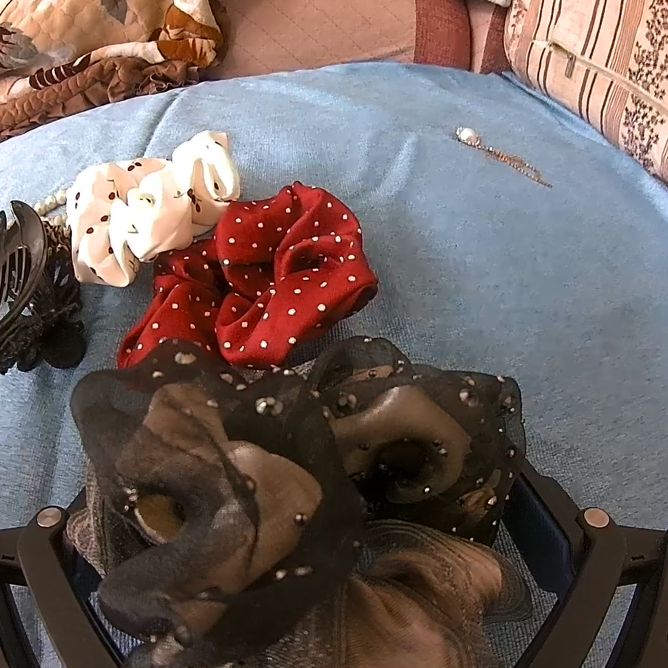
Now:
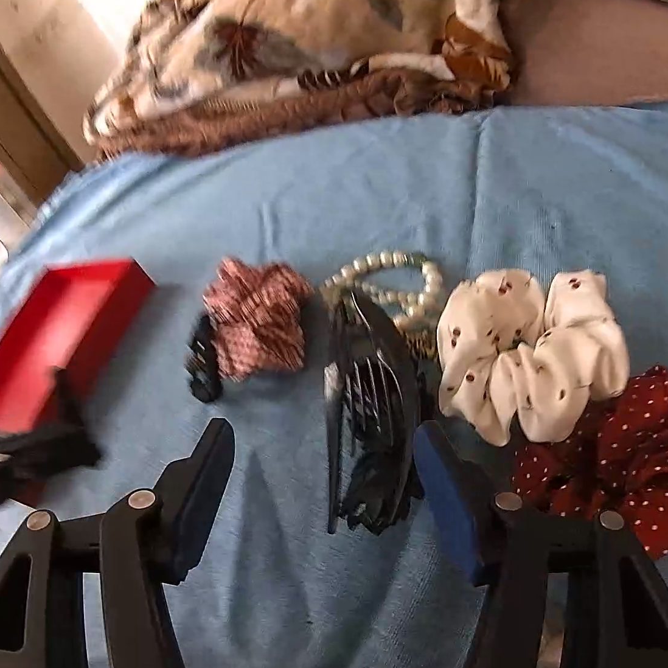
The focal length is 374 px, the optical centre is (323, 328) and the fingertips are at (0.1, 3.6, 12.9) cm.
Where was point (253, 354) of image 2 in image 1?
out of view
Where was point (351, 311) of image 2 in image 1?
[9, 218]
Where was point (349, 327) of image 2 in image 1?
[4, 230]
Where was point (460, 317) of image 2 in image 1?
[81, 184]
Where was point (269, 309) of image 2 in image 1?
out of view
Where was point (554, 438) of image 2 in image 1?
[159, 248]
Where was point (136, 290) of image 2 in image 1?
out of view
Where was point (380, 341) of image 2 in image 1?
[24, 229]
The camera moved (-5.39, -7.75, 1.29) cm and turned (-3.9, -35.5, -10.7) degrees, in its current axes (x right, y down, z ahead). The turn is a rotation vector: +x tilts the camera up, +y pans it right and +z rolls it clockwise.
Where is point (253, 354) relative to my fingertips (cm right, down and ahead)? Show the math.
Same point in image 1: out of view, so can't triangulate
Depth by eye: about 19.0 cm
Right of the camera = (x - centre x) * depth / focal length = (253 - 323) * 19.0 / 374 = -3.6 cm
Down from the camera = (y - centre y) * depth / focal length = (354 - 328) * 19.0 / 374 = 1.3 cm
From the fingertips = (right, down, depth) - fingertips = (-3.6, 1.3, 19.0) - (0.1, 3.6, 12.9) = (-3.7, -2.3, 6.1) cm
Would closing now pinch that exact spot? no
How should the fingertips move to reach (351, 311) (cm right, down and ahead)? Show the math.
Same point in image 1: (9, 218)
Lens distortion: too large to triangulate
Depth by eye: about 17.6 cm
Right of the camera = (x - centre x) * depth / focal length = (351 - 323) * 17.6 / 374 = 1.3 cm
Down from the camera = (y - centre y) * depth / focal length = (311 - 328) * 17.6 / 374 = -0.8 cm
From the fingertips = (right, down, depth) - fingertips = (1.3, -0.8, 17.6) - (0.1, 3.6, 12.9) = (1.2, -4.4, 4.7) cm
Would closing now pinch that exact spot? no
